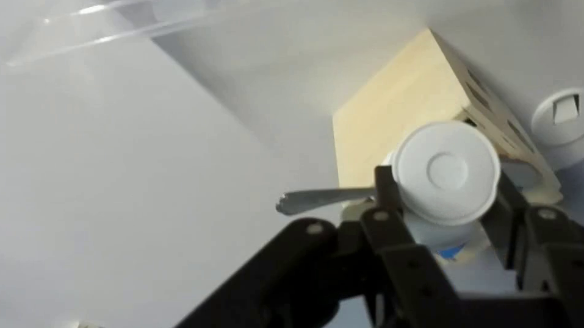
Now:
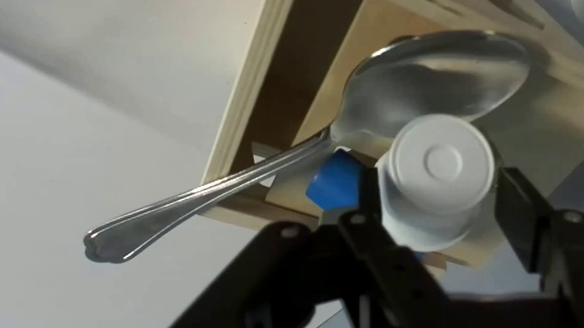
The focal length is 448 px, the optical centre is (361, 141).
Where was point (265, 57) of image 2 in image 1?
hidden
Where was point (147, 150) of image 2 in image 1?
[239, 148]
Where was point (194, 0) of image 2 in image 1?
[326, 69]
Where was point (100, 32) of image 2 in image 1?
[255, 70]
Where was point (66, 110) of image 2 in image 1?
[198, 110]
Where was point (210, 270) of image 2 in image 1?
[231, 242]
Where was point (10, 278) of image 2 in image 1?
[61, 221]
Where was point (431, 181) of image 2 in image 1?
moved
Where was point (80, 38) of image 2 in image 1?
[239, 70]
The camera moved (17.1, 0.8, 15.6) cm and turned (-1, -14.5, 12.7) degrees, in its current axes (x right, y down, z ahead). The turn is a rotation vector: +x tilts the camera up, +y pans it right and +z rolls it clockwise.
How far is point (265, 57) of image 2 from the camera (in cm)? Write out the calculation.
Same point in image 1: hidden, so can't triangulate
Depth by eye ≈ 16.7 cm
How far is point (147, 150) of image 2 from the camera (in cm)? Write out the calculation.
Same point in image 1: (239, 148)
Lens distortion: small
Corrected for the turn = (239, 148) rotated by (1, 14.5, -12.7) degrees = (358, 154)
Disparity in x = 358 − 147 = 211 px
Pixels from centre = 358 − 361 = -3 px
Depth = (focal length × move right − pixels from centre × move ahead) / disparity = (448 × 17.1 − (-3) × 15.6) / 211 = (7660.8 − (-46.8)) / 211 = 7707.6 / 211 = 36.5 cm
